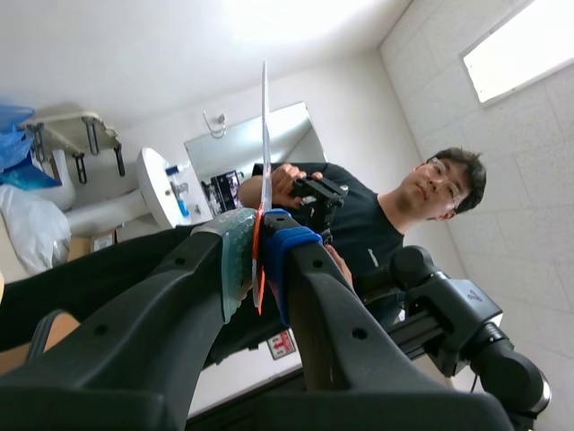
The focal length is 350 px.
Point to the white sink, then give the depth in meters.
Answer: 157,184, 2.06 m
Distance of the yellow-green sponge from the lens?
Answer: Not in frame.
